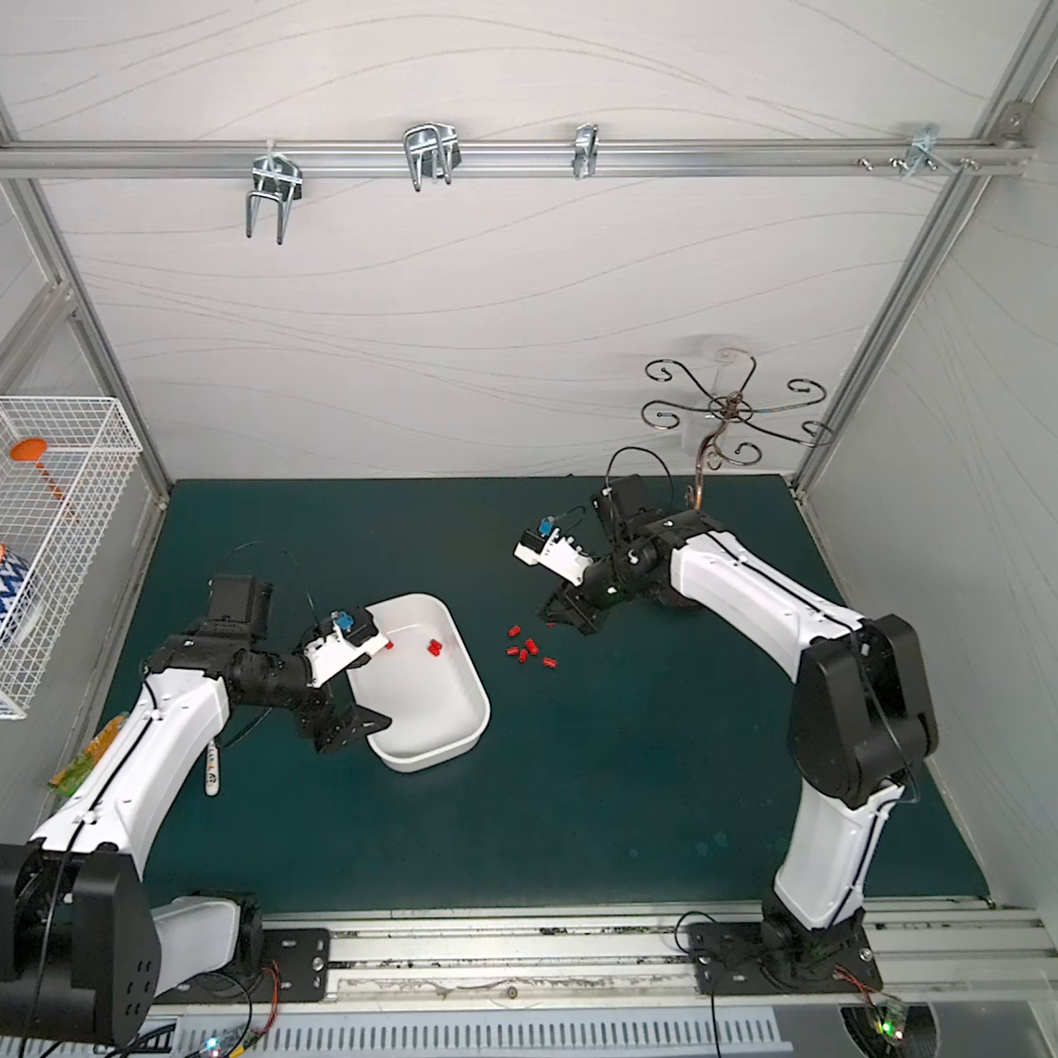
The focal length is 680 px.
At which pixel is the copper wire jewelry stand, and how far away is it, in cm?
(731, 415), 88.0 cm
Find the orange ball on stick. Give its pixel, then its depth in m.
(29, 450), 0.799 m
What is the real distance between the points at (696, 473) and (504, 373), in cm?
35.5
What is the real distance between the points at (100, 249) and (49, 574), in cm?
52.4
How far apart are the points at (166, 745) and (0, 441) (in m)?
0.496
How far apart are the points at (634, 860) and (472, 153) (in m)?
0.868
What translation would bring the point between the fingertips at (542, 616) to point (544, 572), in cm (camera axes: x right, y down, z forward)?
-0.7, -6.2, -7.7
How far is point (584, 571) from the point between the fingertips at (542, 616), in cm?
11.1
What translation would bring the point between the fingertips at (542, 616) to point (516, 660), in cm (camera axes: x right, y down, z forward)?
-2.7, 7.6, 9.3
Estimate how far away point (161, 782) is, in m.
0.490
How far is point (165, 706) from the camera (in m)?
0.539
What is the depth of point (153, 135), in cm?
80.5
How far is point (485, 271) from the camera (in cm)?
94.5
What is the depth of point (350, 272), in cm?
95.3
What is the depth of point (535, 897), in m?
0.801
